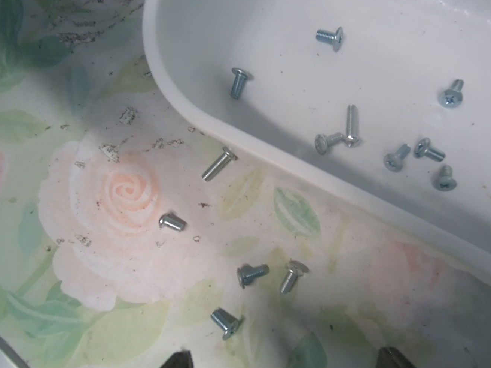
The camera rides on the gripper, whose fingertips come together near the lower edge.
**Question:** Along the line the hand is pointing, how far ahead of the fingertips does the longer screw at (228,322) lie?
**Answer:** Around 0.044m.

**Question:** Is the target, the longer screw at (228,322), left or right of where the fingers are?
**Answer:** Left.

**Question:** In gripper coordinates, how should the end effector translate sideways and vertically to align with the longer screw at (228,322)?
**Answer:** 0.029m left, then 0.031m down.

